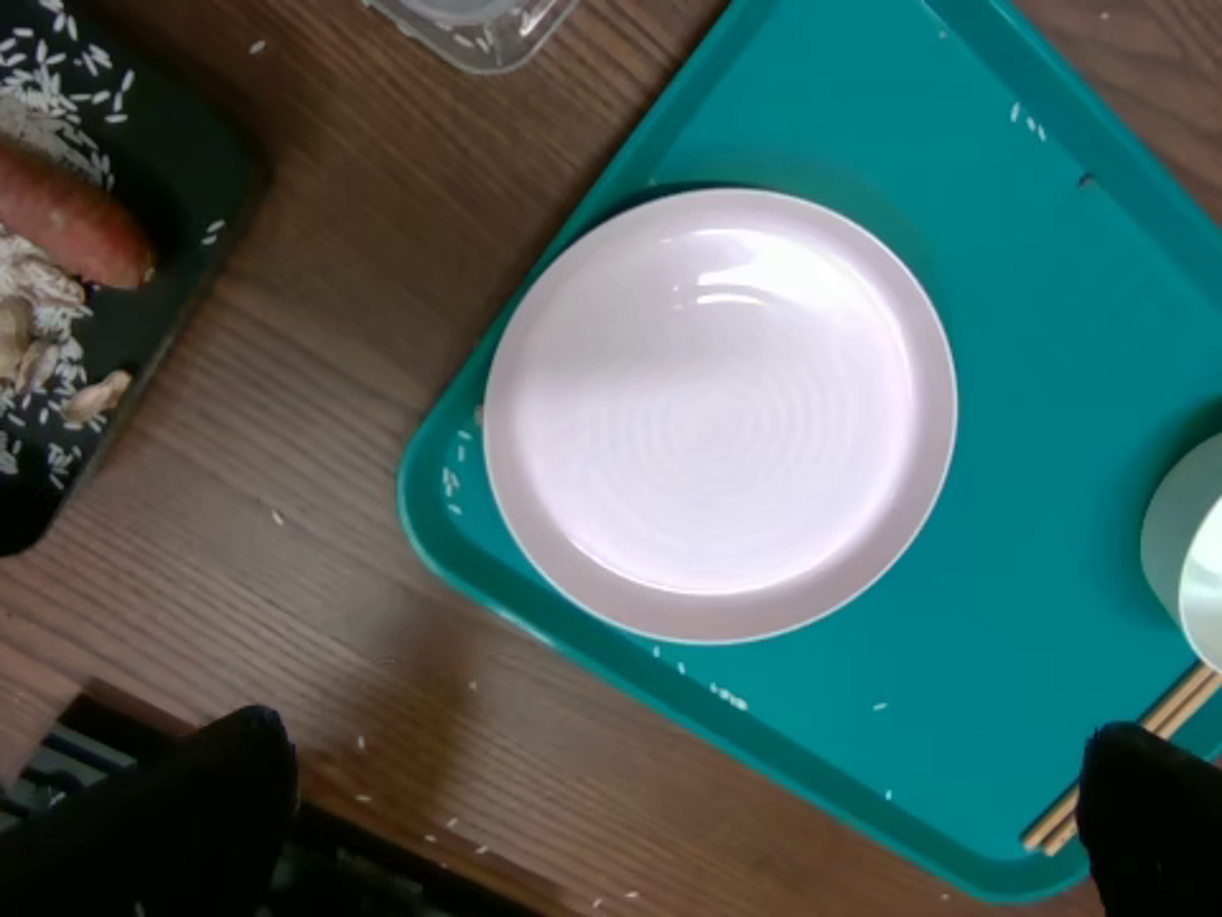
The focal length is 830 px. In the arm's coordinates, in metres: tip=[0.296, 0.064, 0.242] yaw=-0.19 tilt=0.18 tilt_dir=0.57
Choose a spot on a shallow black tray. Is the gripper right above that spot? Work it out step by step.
Shallow black tray: at (187, 169)
Where the gripper would land: (610, 344)
Gap right in the image ~ -0.145 m
Gap up in the image ~ 0.065 m
Image right, in the arm's axes = (cos(yaw), sin(yaw)) = (cos(-0.19), sin(-0.19)) = (0.982, -0.189)
Image up, in the arm's axes = (-sin(yaw), cos(yaw)) = (0.189, 0.982)
Move = gap right * image right + gap up * image up = -0.145 * (0.982, -0.189) + 0.065 * (0.189, 0.982) = (-0.130, 0.091) m
Goal = tip + move = (0.296, 0.064) + (-0.130, 0.091) = (0.166, 0.155) m
Length of the move = sqrt((-0.130)**2 + 0.091**2) = 0.159 m
Lined up (within 0.02 m)? 0.159 >= 0.02, so no
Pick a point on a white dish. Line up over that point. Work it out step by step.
White dish: at (724, 393)
Where the gripper would land: (610, 344)
Gap right in the image ~ 0.045 m
Gap up in the image ~ -0.021 m
Image right, in the arm's axes = (cos(yaw), sin(yaw)) = (cos(-0.19), sin(-0.19)) = (0.982, -0.189)
Image up, in the arm's axes = (-sin(yaw), cos(yaw)) = (0.189, 0.982)
Move = gap right * image right + gap up * image up = 0.045 * (0.982, -0.189) + (-0.021) * (0.189, 0.982) = (0.040, -0.029) m
Goal = tip + move = (0.296, 0.064) + (0.040, -0.029) = (0.336, 0.035) m
Length of the move = sqrt(0.040**2 + (-0.029)**2) = 0.049 m
Lined up before moving (within 0.02 m)? 0.049 >= 0.02, so no
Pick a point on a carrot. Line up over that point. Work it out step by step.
Carrot: at (29, 192)
Where the gripper would land: (610, 344)
Gap right in the image ~ -0.183 m
Gap up in the image ~ 0.057 m
Image right, in the arm's axes = (cos(yaw), sin(yaw)) = (cos(-0.19), sin(-0.19)) = (0.982, -0.189)
Image up, in the arm's axes = (-sin(yaw), cos(yaw)) = (0.189, 0.982)
Move = gap right * image right + gap up * image up = -0.183 * (0.982, -0.189) + 0.057 * (0.189, 0.982) = (-0.169, 0.091) m
Goal = tip + move = (0.296, 0.064) + (-0.169, 0.091) = (0.127, 0.155) m
Length of the move = sqrt((-0.169)**2 + 0.091**2) = 0.192 m
Lined up before moving (within 0.02 m)? 0.192 >= 0.02, so no
